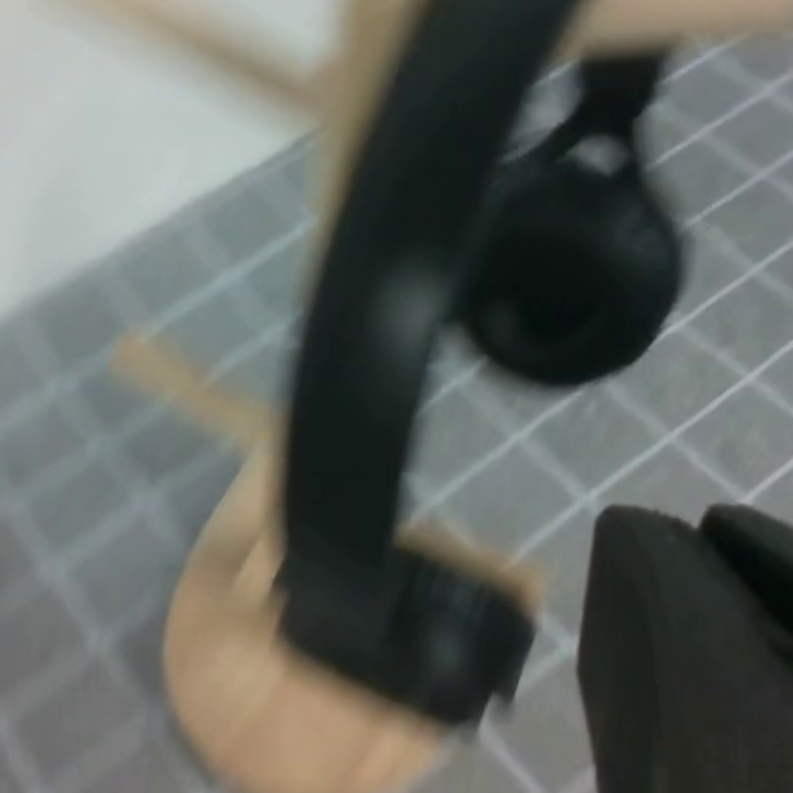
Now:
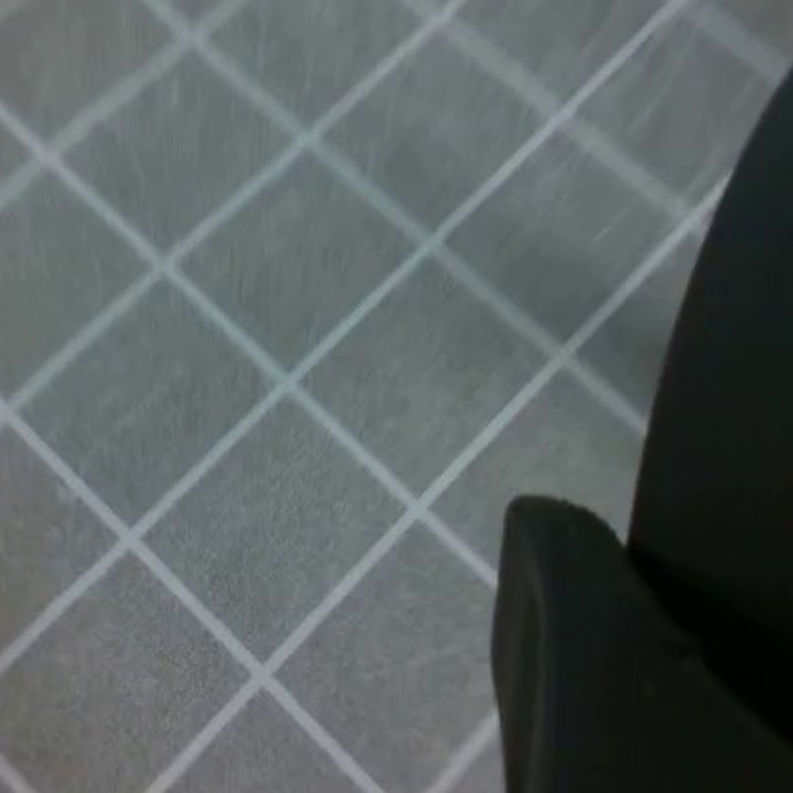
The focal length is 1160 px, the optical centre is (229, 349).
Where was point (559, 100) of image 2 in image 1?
out of view
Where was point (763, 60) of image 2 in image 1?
out of view
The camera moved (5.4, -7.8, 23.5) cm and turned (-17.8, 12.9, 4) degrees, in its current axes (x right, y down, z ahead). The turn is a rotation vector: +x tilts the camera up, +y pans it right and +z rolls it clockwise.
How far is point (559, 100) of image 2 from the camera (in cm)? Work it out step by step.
Same point in image 1: out of view, so can't triangulate
Depth ≈ 26.7 cm
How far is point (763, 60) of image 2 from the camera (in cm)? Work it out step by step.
Same point in image 1: out of view, so can't triangulate
Depth ≈ 27.1 cm
